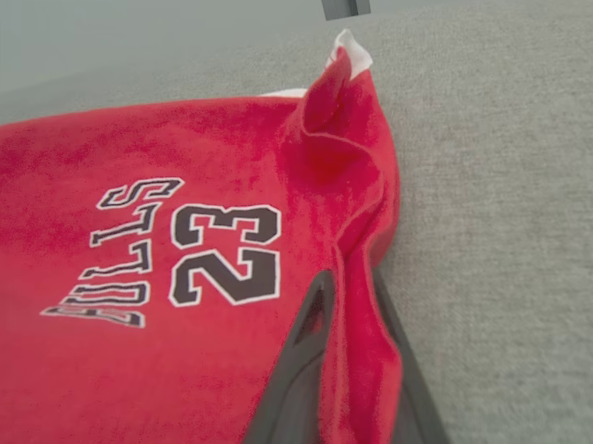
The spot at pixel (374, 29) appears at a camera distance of 9.2 inches.
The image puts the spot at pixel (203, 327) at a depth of 4.0 inches.
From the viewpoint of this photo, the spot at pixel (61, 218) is 5.6 inches away.
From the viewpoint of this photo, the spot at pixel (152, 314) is 4.3 inches away.
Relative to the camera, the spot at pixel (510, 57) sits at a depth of 6.5 inches.
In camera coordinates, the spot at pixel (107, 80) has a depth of 11.7 inches.
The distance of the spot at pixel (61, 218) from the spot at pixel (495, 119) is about 5.9 inches.
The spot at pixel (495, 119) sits 5.4 inches from the camera.
